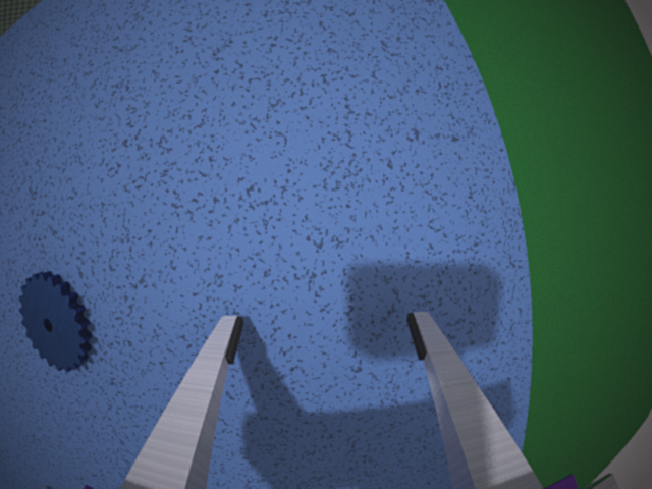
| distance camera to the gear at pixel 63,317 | 0.096 m. |
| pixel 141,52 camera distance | 0.096 m. |
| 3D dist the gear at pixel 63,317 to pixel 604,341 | 2.448 m. |
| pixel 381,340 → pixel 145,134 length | 0.139 m. |
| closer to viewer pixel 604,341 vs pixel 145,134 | Pixel 145,134. |
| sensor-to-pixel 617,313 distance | 1.254 m. |
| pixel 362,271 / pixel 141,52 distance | 0.147 m. |
